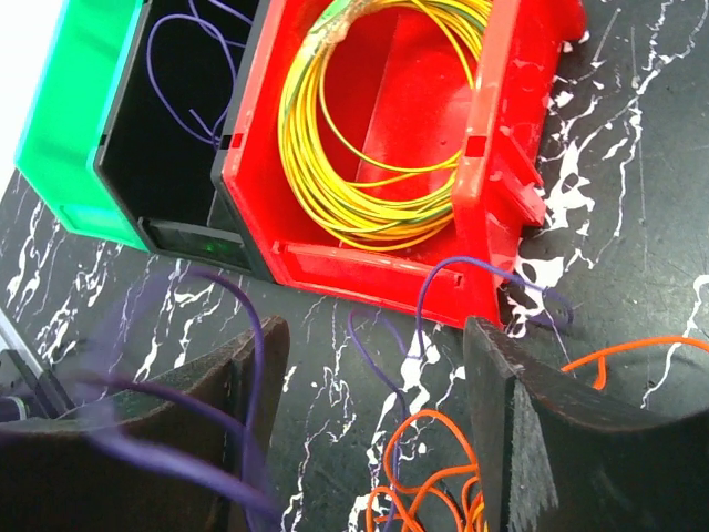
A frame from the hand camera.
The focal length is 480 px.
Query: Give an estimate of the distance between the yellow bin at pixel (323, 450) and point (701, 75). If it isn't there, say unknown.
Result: unknown
Query: At which pixel can you see the red bin, and how far away, in centimeters? If it isn't there, say unknown.
Result: (481, 166), 14.4 centimeters
